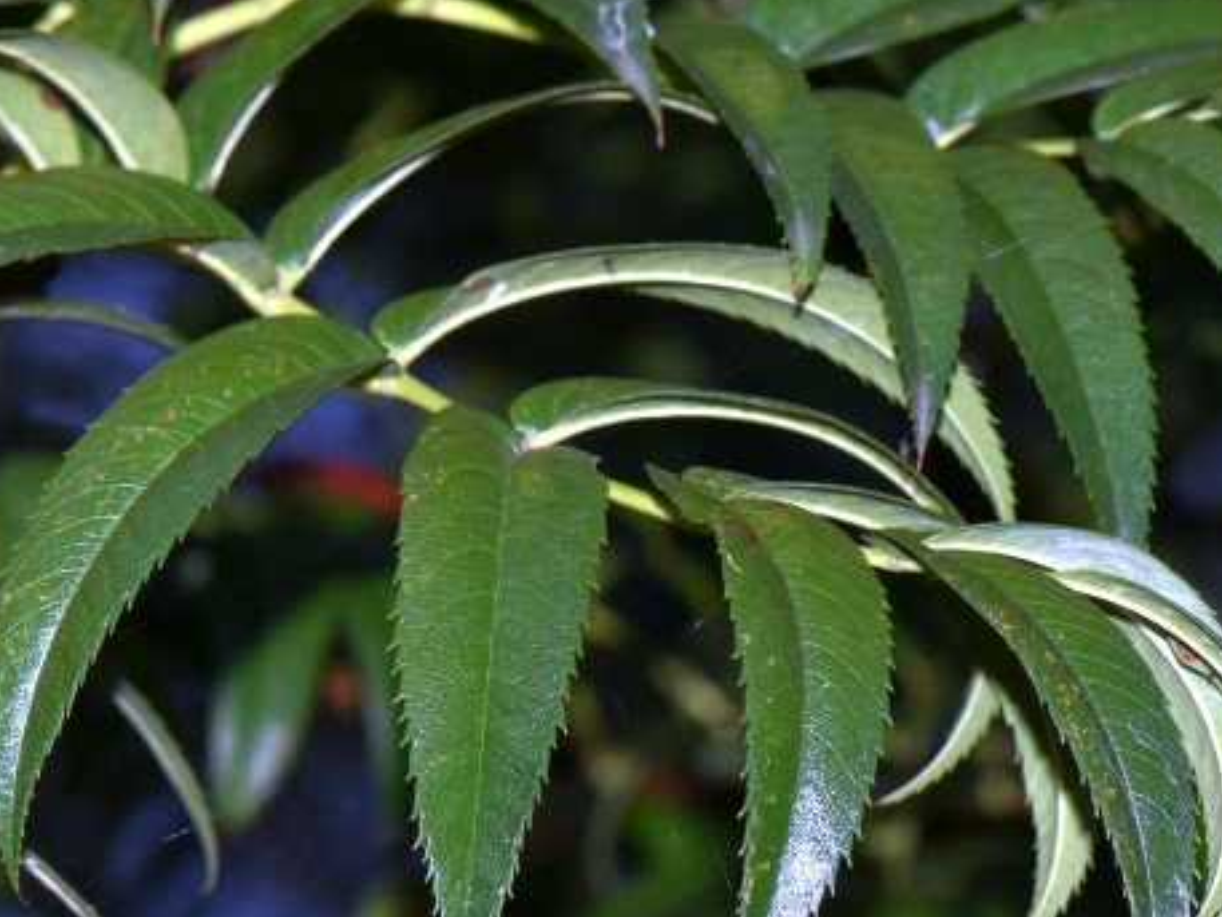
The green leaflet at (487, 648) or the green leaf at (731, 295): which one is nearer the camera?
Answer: That's the green leaflet.
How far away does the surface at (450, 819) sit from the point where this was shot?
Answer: Looks like 25.5 cm.
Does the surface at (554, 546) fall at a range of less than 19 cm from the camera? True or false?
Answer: false
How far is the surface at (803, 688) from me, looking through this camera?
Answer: 26.1 cm from the camera.
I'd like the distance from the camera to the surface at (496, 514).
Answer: Somewhere near 27.2 cm.
